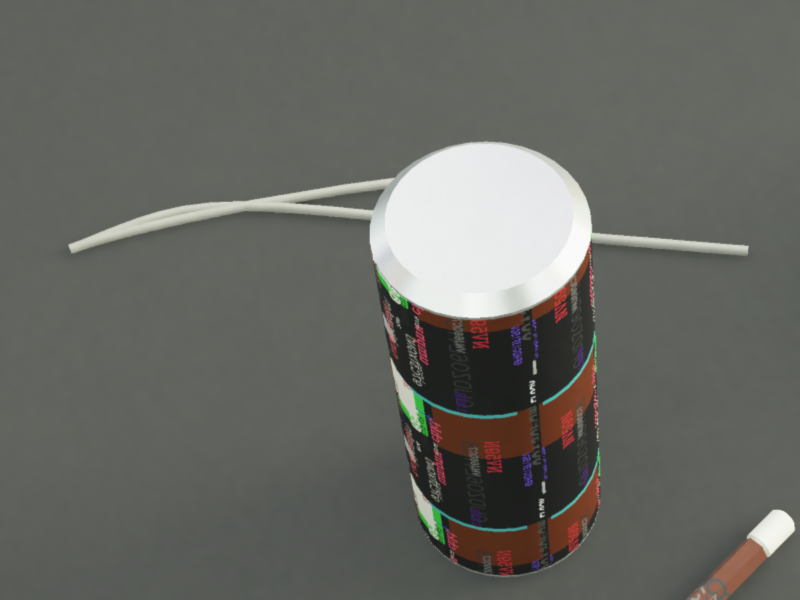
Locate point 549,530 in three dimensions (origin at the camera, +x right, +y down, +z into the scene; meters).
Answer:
(0.041, 0.063, 0.574)

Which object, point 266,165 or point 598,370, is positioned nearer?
point 598,370

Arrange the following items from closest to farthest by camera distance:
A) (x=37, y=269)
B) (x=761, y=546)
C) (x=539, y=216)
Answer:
(x=539, y=216), (x=761, y=546), (x=37, y=269)

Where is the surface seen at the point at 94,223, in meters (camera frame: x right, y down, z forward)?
(-0.099, -0.025, 0.684)

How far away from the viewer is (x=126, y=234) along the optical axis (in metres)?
0.677

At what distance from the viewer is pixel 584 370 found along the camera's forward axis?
53.1 cm

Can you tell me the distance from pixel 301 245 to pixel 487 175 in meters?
0.172

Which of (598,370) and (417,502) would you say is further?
(598,370)

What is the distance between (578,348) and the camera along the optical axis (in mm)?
519

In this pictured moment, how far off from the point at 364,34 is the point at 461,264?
245 mm

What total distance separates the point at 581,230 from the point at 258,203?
20.2 cm

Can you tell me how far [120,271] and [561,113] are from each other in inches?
6.01

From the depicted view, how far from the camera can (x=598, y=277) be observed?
653 mm

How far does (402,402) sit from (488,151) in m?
0.074

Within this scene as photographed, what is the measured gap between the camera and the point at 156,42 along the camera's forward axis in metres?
0.729

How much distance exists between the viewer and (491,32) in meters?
0.717

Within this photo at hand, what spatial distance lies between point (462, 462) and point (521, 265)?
7.3 centimetres

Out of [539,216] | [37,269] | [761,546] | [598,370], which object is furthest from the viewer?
[37,269]

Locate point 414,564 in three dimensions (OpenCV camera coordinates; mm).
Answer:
(4, 75, 600)

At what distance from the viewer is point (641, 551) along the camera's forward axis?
0.595 metres

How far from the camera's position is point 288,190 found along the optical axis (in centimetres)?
68.4

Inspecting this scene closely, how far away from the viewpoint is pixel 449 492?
22.06 inches

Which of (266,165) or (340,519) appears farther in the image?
(266,165)
